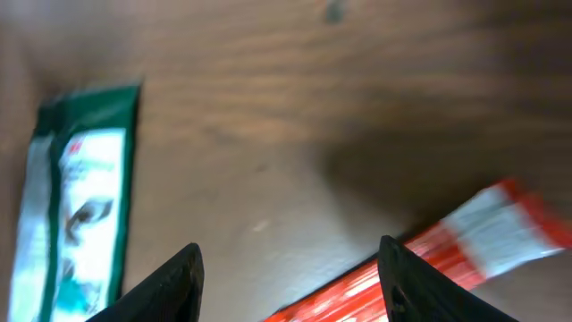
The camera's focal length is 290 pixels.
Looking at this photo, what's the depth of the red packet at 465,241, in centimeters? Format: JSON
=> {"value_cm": 13.2}
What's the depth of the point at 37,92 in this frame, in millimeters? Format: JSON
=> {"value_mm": 297}
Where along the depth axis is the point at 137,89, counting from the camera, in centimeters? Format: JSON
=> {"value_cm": 23.5}
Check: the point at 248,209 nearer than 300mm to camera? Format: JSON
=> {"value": true}
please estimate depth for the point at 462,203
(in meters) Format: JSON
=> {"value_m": 0.135}
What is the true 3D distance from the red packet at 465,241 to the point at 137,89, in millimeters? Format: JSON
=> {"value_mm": 247}
